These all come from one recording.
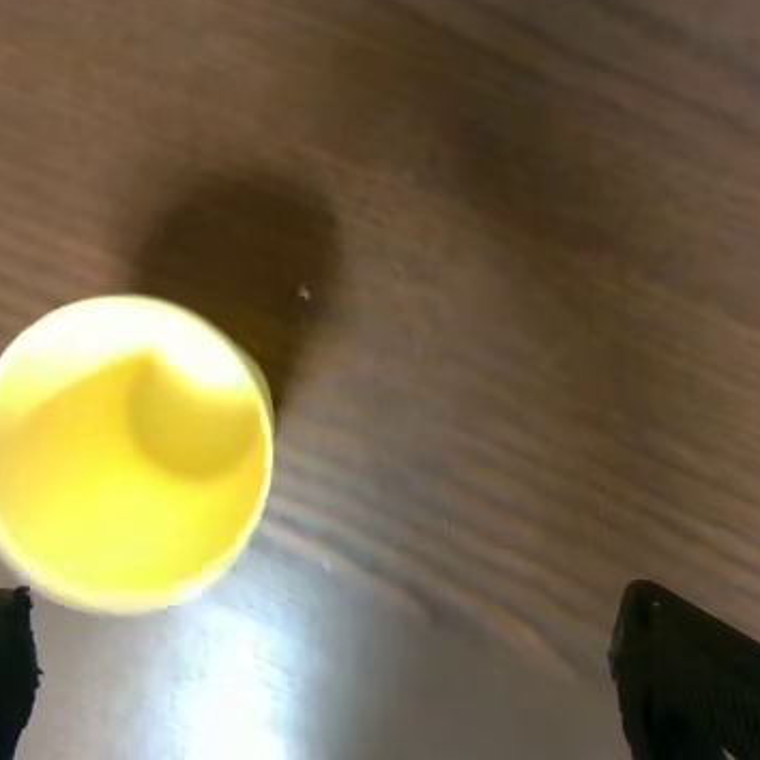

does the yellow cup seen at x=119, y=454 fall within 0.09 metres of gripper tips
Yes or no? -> no
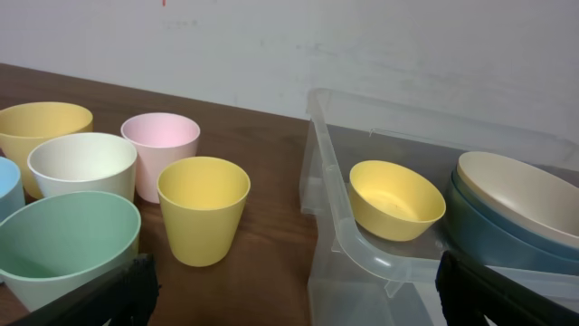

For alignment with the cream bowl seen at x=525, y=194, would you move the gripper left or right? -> right
